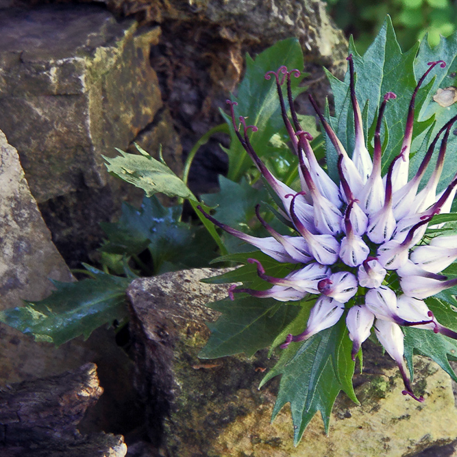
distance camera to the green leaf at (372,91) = 17 cm
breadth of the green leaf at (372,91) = 2 cm
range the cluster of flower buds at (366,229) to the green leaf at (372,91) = 4 cm
